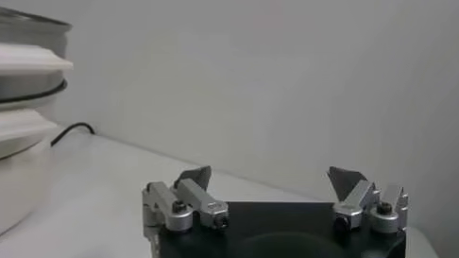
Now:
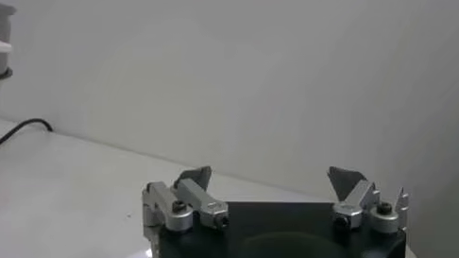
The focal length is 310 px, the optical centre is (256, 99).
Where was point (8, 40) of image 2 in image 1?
[65, 54]
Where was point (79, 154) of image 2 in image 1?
[119, 157]
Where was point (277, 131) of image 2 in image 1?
[307, 139]
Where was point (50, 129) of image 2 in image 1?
[93, 133]
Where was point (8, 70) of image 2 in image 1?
[63, 81]
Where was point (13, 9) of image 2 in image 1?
[70, 26]
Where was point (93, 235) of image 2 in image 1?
[137, 237]
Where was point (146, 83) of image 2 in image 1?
[181, 90]
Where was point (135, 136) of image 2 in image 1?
[170, 141]
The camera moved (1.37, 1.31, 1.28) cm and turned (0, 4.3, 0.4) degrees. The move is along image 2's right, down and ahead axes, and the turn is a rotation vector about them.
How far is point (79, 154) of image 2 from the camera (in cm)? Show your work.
In image 1: (119, 157)
Lens distortion: small
With the camera's turn undone = (119, 157) rotated by (0, -4.3, -0.4) degrees = (91, 160)
Parallax in x = 91 - 79 = 12 px
Pixels from centre = 91 - 256 = -165 px
Depth = (focal length * move right - pixels from centre * move ahead) / parallax = (310 * 1.37 - (-165) * 1.28) / 12 = (424.7 - (-211.2)) / 12 = 635.9 / 12 = 53.0 cm
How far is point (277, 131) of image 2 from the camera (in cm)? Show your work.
In image 1: (307, 139)
Lens distortion: small
With the camera's turn undone = (307, 139) rotated by (0, -4.3, -0.4) degrees = (284, 138)
Parallax in x = 284 - 277 = 7 px, too small to triangulate
Depth: about 53.5 cm
